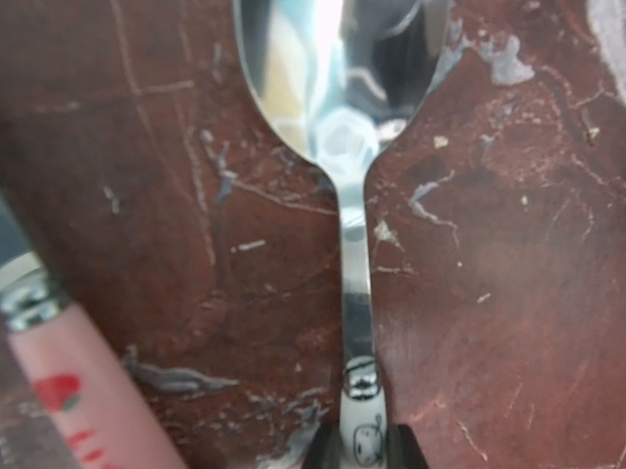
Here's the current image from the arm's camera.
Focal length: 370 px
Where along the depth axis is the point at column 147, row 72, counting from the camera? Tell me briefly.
The point at column 147, row 72 sits about 6.6 centimeters away.
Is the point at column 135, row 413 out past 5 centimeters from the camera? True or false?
True
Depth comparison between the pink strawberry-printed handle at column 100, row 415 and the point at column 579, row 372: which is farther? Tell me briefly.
I think the point at column 579, row 372.
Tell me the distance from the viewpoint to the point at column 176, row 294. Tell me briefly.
7.9 centimeters, roughly.
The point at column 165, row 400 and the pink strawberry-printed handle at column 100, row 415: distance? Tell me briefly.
~1.6 centimeters
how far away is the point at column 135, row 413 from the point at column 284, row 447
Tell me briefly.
That's roughly 3.8 centimeters.
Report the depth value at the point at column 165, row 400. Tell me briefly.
It's about 8.6 centimeters away.
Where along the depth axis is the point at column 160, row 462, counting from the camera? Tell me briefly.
Looks like 7.8 centimeters.
